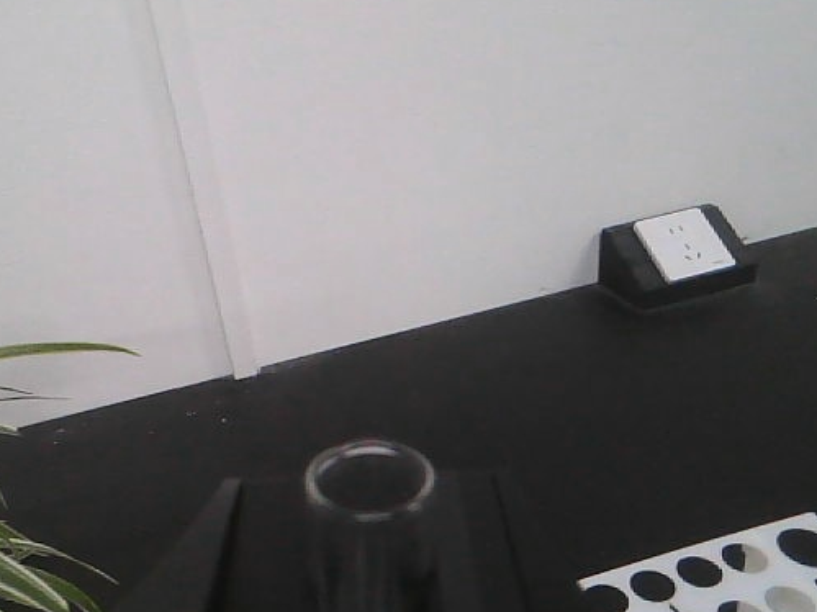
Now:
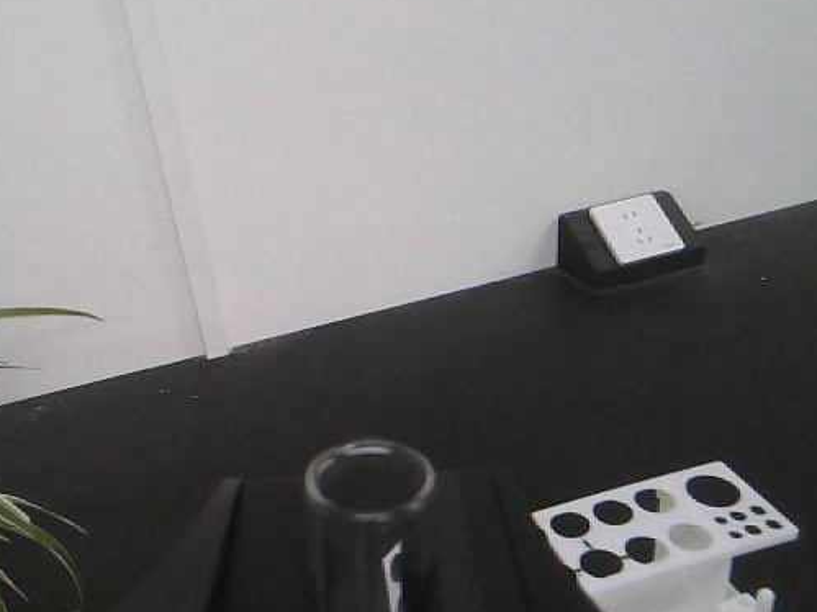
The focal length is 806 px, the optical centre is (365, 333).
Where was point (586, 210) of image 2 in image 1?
[631, 224]
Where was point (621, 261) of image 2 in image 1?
[669, 278]
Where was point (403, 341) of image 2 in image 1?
[441, 362]
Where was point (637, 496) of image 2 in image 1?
[724, 552]
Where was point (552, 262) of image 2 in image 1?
[594, 278]
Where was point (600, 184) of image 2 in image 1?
[645, 196]
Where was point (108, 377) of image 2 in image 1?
[132, 398]
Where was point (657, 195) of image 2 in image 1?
[704, 209]
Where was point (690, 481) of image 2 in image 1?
[781, 536]
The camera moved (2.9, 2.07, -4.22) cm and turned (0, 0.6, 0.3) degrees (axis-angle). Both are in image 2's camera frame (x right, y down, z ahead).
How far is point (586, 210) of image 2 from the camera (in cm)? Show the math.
Same point in image 1: (631, 224)
Lens distortion: small
With the camera's turn undone = (631, 224) rotated by (0, -0.6, -0.3) degrees = (621, 223)
Disparity in x = 621 − 586 = 35 px
Pixels from centre = 621 − 365 = 256 px
Depth = (focal length × move right − pixels from centre × move ahead) / disparity = (806 × 2.9 − 256 × (-4.22)) / 35 = (2337.4 − (-1080.32)) / 35 = 3417.72 / 35 = 97.6 cm
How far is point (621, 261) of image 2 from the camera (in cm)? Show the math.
Same point in image 1: (669, 278)
Lens distortion: small
With the camera's turn undone = (669, 278) rotated by (0, -0.6, -0.3) degrees = (659, 277)
Disparity in x = 659 − 621 = 38 px
Pixels from centre = 659 − 365 = 294 px
Depth = (focal length × move right − pixels from centre × move ahead) / disparity = (806 × 2.9 − 294 × (-4.22)) / 38 = (2337.4 − (-1240.68)) / 38 = 3578.08 / 38 = 94.2 cm
